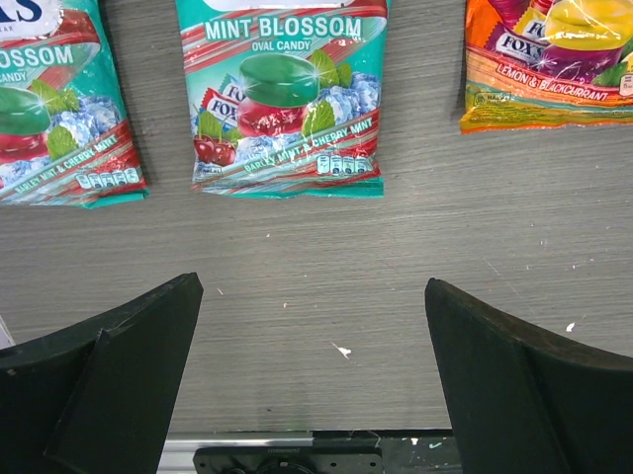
Query: Which side edge of the image does the teal Mint Blossom packet at 282,99 fail to be nearer to than the orange packet at 548,60, right or left?
Result: Right
Query: Which word wrongly describes where the teal Mint Blossom packet at 282,99 is relative to the orange packet at 548,60, right or left?
Result: Right
